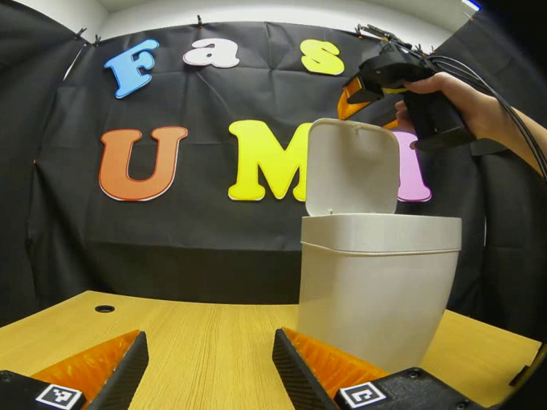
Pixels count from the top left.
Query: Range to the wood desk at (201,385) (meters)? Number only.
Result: 0.249
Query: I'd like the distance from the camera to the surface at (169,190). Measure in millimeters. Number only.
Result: 702
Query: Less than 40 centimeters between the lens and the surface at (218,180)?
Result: nope
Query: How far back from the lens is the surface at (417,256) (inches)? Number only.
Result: 8.9
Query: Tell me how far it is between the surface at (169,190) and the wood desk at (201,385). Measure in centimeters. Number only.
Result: 59.9
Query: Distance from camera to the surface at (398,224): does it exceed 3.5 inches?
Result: yep
